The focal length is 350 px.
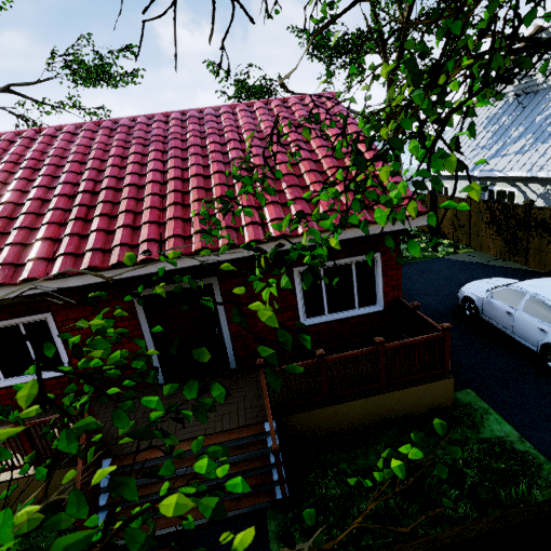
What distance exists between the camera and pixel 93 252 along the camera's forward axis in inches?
259

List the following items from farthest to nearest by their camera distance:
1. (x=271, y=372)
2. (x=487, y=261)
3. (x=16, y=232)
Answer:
(x=487, y=261) > (x=16, y=232) > (x=271, y=372)

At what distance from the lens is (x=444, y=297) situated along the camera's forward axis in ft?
37.7

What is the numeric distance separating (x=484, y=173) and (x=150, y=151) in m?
15.1

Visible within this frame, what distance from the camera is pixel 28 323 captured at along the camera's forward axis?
7.18m

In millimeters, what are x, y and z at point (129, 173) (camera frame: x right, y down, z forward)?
(-3452, -2416, 8326)

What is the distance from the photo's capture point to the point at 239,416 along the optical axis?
6.40m

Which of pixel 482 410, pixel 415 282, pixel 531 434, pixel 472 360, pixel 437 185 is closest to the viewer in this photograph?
pixel 437 185

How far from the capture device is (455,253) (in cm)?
1578

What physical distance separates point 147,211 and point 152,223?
0.42 meters

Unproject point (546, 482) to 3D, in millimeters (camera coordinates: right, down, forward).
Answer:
(4094, 3127, 5063)

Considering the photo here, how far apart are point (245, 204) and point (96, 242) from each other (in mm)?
2957

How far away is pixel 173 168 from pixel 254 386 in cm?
541

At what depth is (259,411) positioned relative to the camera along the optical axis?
6450mm

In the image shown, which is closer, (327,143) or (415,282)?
(327,143)

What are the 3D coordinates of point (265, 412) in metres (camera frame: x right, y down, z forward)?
(-0.18, 2.53, 6.40)

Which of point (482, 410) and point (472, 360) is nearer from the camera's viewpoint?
point (482, 410)

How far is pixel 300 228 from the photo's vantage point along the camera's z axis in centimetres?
671

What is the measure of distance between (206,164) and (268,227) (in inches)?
113

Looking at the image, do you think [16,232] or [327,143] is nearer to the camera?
[16,232]

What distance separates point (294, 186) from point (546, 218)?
9.98 meters

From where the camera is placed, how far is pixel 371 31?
1766cm

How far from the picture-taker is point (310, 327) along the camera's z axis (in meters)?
8.01
